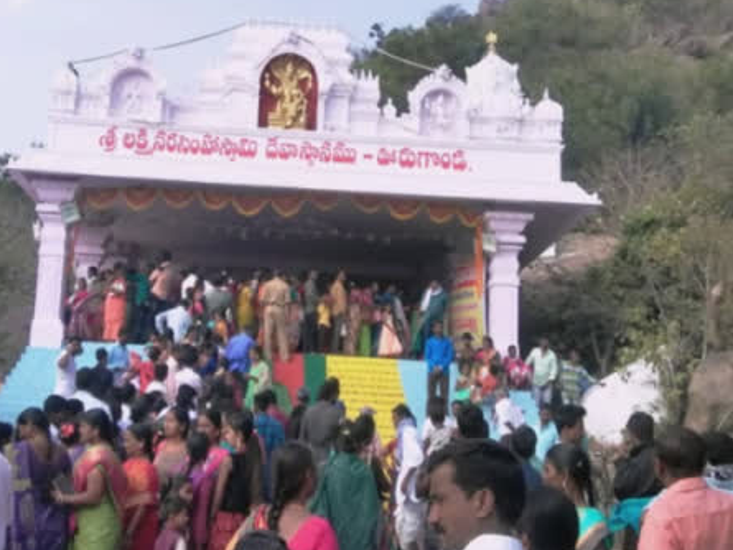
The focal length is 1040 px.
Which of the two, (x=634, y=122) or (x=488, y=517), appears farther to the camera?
(x=634, y=122)

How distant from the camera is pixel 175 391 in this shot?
30.5ft

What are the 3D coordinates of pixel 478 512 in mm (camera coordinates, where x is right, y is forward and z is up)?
(216, 2040, -461)

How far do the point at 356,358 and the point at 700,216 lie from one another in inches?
261

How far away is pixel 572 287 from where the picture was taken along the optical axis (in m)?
19.8

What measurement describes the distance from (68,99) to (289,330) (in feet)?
17.6

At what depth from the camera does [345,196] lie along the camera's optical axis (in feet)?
52.9

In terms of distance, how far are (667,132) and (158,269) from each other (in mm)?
18970

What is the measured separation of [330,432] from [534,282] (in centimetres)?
1511

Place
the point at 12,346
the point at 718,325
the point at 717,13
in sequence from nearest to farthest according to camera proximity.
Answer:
the point at 718,325
the point at 12,346
the point at 717,13

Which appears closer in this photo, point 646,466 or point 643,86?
point 646,466

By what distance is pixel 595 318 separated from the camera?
62.7 ft

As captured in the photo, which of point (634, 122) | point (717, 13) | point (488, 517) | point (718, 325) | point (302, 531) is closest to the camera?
point (488, 517)

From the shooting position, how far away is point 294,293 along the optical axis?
46.0 feet

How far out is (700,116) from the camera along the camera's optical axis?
27.4m

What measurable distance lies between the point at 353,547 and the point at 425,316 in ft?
33.6

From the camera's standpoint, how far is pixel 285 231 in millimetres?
19644

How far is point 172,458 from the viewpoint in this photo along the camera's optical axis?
18.7 ft

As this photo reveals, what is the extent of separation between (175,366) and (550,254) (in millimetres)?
14685

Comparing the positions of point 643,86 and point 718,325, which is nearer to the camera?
point 718,325

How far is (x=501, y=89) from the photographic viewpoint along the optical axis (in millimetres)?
17243

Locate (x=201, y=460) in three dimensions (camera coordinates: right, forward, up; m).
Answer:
(-0.85, 5.36, -0.96)

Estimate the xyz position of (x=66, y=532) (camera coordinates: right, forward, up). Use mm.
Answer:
(-1652, 5678, -1421)
